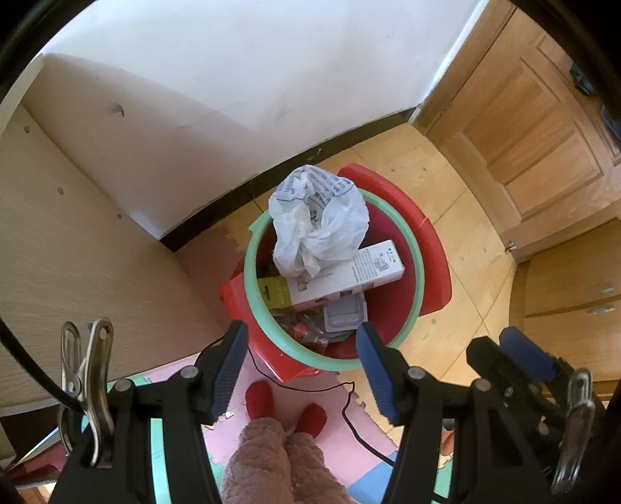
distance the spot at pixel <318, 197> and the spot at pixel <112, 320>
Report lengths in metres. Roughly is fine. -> Roughly 0.29m.
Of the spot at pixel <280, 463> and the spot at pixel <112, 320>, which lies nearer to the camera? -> The spot at pixel <112, 320>.
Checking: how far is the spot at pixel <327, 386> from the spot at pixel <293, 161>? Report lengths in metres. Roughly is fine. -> Roughly 0.76m.
